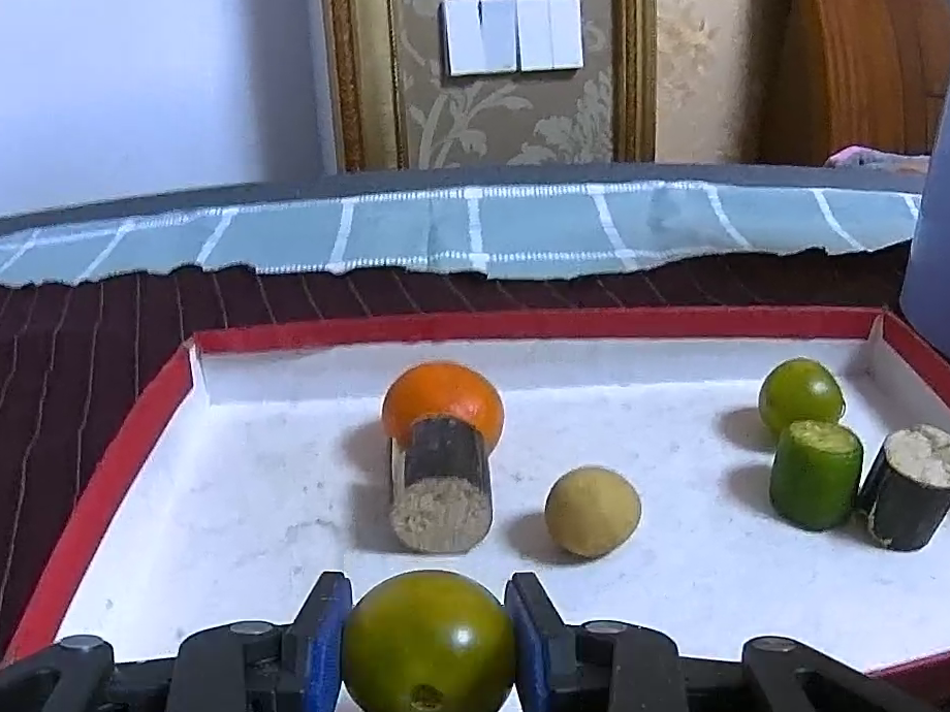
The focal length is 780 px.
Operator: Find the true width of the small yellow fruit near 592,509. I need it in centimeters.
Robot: about 3.0 centimeters
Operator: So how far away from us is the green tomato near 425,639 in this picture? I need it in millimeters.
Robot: about 128 millimeters
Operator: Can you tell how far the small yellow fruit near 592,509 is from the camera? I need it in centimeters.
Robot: about 23.4 centimeters
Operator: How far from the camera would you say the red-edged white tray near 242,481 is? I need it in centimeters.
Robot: about 28.6 centimeters
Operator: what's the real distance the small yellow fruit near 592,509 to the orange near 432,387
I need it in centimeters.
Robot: about 7.4 centimeters
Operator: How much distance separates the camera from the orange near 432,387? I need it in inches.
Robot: about 10.8 inches
